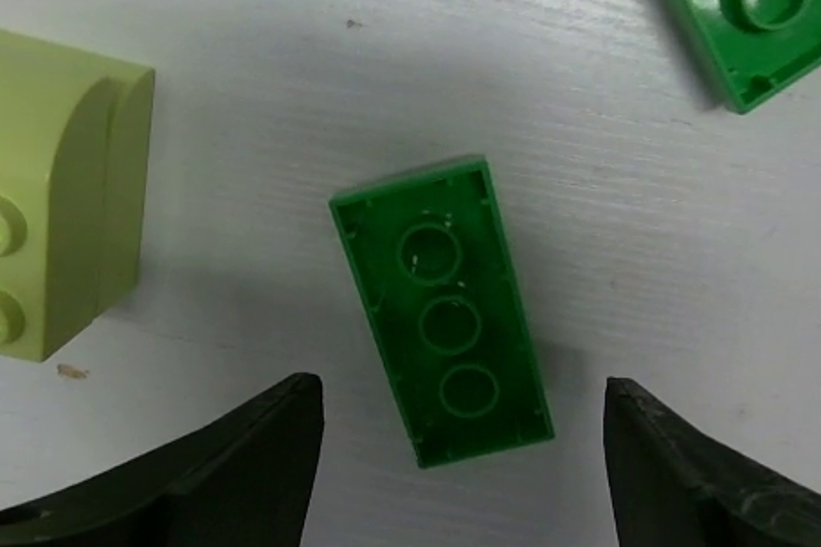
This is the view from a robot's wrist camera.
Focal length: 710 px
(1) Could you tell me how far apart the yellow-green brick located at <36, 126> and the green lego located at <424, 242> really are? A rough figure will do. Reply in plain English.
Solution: 7 centimetres or so.
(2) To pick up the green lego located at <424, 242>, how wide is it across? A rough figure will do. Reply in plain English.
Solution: Best guess: 3 centimetres.
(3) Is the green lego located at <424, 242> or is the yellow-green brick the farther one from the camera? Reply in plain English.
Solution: Probably the green lego.
